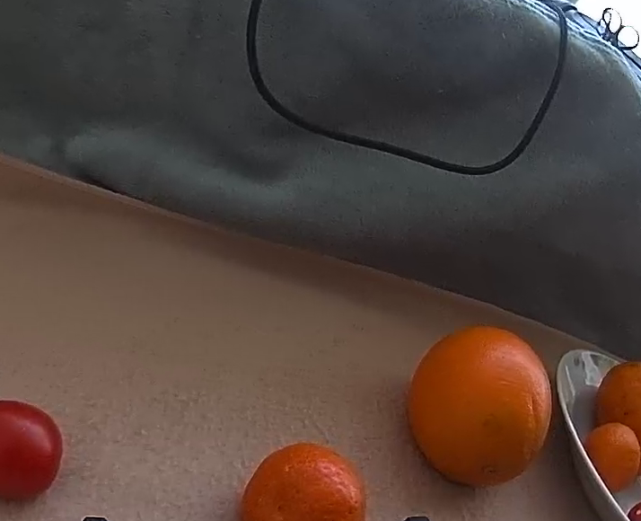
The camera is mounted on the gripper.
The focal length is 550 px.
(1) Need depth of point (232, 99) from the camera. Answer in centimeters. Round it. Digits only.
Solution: 26
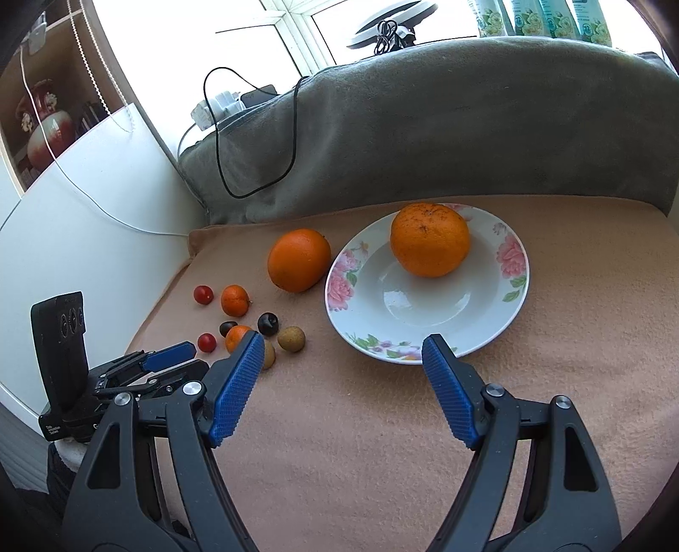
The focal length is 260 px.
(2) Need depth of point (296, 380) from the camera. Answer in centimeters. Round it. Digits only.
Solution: 22
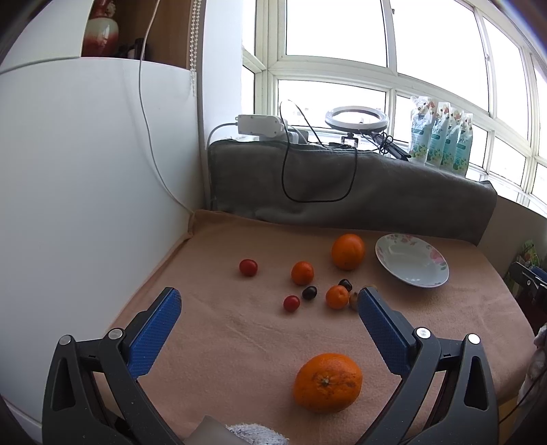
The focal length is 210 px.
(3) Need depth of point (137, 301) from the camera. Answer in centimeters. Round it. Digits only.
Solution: 29
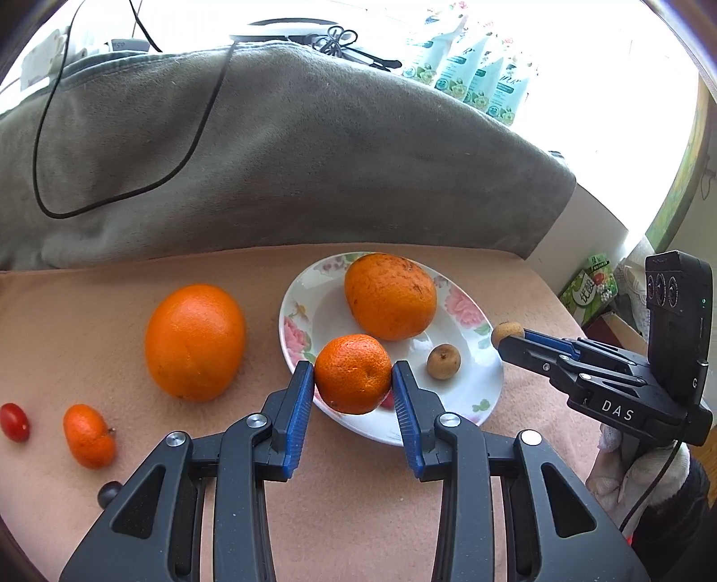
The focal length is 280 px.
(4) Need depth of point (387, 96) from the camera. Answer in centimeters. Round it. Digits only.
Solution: 17
